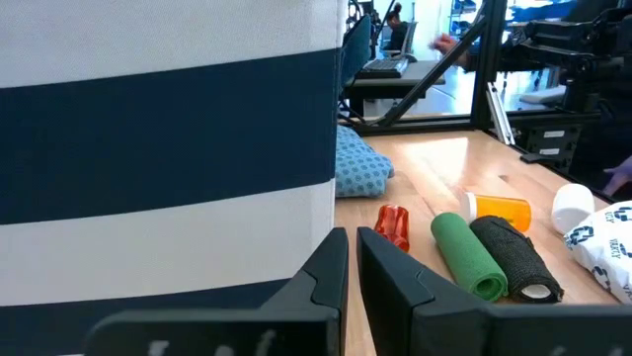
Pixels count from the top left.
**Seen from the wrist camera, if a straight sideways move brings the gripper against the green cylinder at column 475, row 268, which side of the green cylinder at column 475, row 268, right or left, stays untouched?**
right

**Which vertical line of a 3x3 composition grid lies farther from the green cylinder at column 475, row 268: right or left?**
left

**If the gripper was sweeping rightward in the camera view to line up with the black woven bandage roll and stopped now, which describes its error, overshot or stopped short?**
stopped short

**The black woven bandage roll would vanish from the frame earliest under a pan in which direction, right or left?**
left

